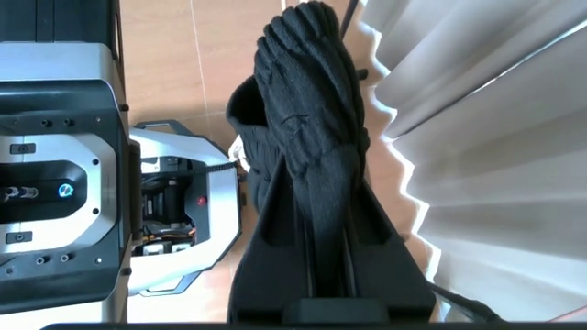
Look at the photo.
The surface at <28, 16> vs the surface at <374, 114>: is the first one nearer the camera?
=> yep
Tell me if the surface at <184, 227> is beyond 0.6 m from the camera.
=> yep
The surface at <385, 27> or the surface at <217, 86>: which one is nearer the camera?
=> the surface at <385, 27>
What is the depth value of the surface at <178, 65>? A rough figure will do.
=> 1.3 m
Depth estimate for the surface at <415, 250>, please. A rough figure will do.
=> 1.3 m
